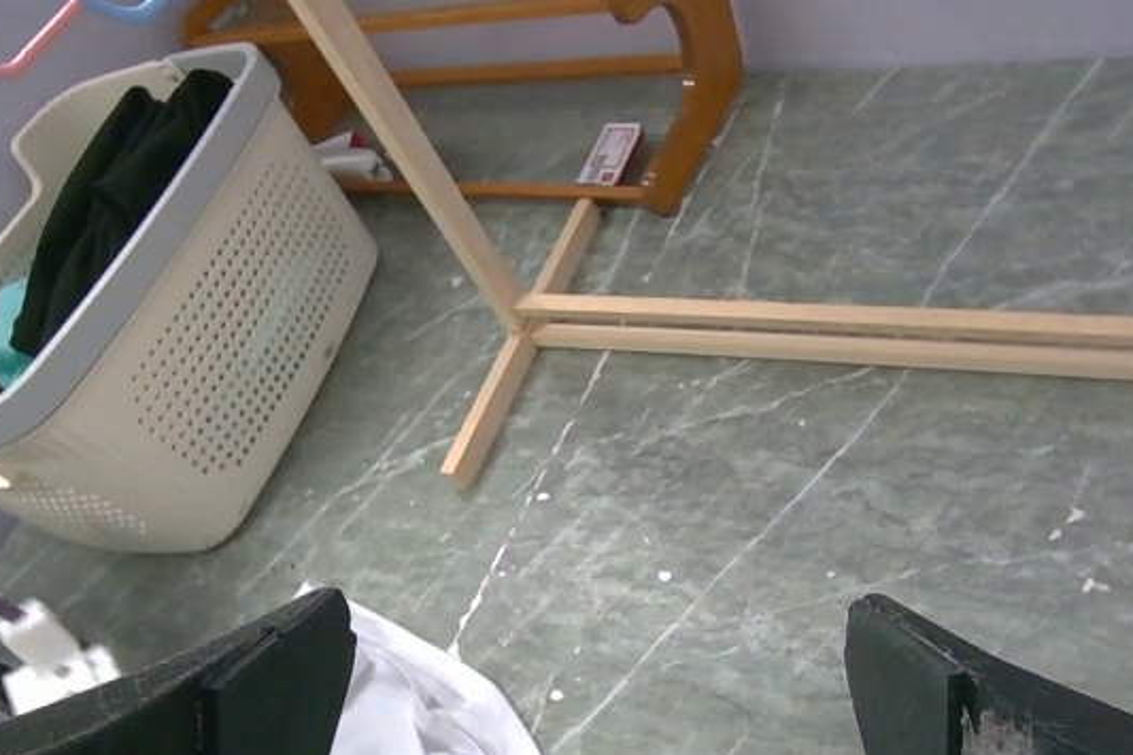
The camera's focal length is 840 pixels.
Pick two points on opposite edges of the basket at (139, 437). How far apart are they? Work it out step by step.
Physical size ≈ 38.7 cm
Edges: (47, 528), (262, 58)
Size in the image = √((262 − 47)² + (528 − 58)²) = 517 px
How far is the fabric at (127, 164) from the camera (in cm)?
63.8
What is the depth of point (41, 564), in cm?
71.3
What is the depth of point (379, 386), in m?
0.685
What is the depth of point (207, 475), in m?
0.607
